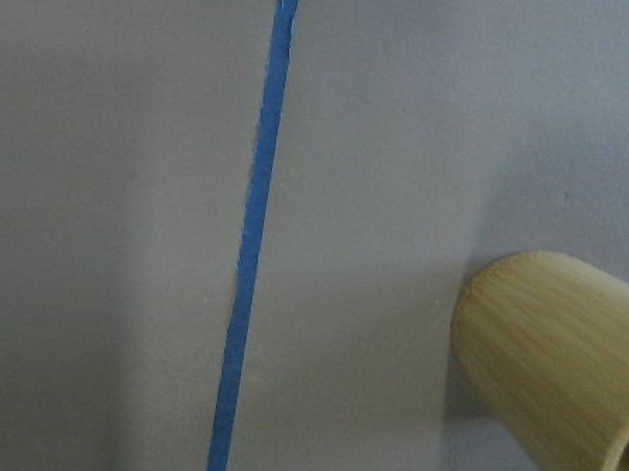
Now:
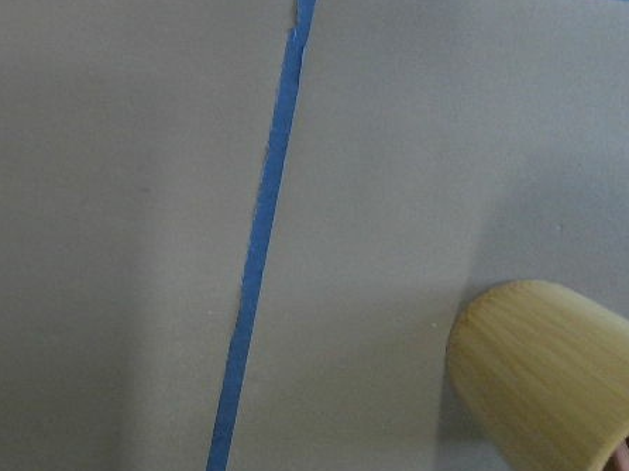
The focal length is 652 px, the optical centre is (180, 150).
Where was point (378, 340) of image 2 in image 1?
[380, 320]
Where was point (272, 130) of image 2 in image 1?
[263, 107]
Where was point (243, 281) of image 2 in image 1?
[238, 266]
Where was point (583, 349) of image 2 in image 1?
[595, 324]
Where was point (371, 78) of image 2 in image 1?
[364, 48]
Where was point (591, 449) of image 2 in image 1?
[609, 428]
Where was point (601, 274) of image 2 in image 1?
[608, 242]
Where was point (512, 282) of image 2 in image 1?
[517, 255]
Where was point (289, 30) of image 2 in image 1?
[276, 1]
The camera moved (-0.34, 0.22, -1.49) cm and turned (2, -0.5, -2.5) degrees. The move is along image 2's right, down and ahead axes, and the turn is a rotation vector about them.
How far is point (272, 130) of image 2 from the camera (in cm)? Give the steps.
Same point in image 1: (263, 107)
Lens distortion: small
With the camera's turn undone = (263, 107) rotated by (-2, 0.5, 2.5) degrees = (270, 134)
Shift in y = 134 - 130 = 4 px, too small to triangulate
Depth ~ 33.0 cm
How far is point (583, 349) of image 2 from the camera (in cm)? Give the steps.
Same point in image 1: (595, 324)
Lens distortion: small
With the camera's turn undone = (595, 324) rotated by (-2, 0.5, 2.5) degrees = (599, 368)
Shift in y = 368 - 349 = 19 px
Pixels from centre = 368 - 150 = 218 px
Depth = (focal length * move down - pixels from centre * move ahead) / shift = (652 * 0.22 - 218 * (-1.49)) / 19 = (143.44 - (-324.82)) / 19 = 468.26 / 19 = 24.6 cm
